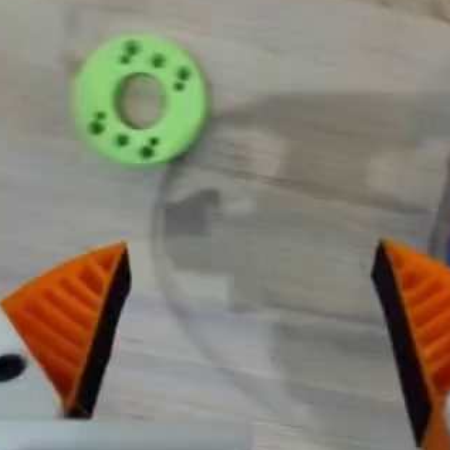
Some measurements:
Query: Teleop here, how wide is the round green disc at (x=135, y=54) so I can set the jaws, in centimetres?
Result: 9.1
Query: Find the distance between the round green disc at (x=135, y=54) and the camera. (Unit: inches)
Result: 13.7
